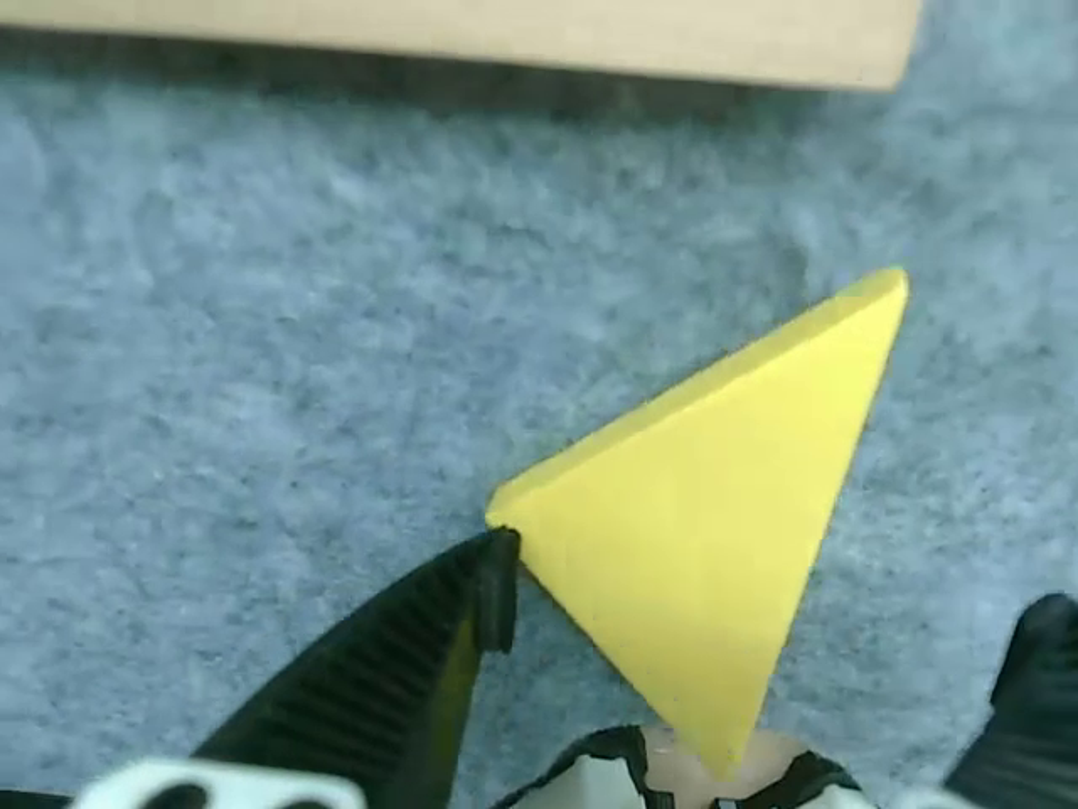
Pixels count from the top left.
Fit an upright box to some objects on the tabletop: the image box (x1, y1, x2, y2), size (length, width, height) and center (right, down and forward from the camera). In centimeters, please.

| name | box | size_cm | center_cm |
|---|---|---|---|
| yellow triangle block | [487, 270, 908, 777] | [6.1, 5.3, 1.8] | [3.3, 1.7, 10.9] |

